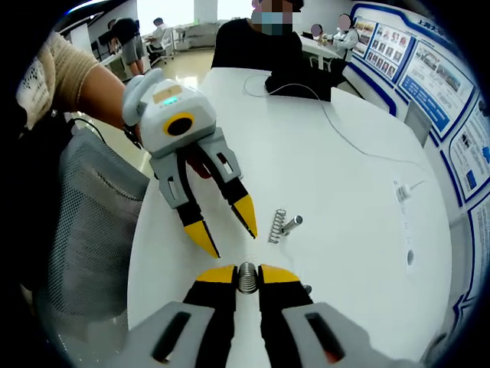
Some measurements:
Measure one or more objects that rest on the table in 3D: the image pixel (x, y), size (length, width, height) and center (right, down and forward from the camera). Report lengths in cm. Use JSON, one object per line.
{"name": "silver metal pin", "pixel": [297, 220], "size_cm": [1.2, 1.2, 5.8], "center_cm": [6.1, 5.8, 20.8]}

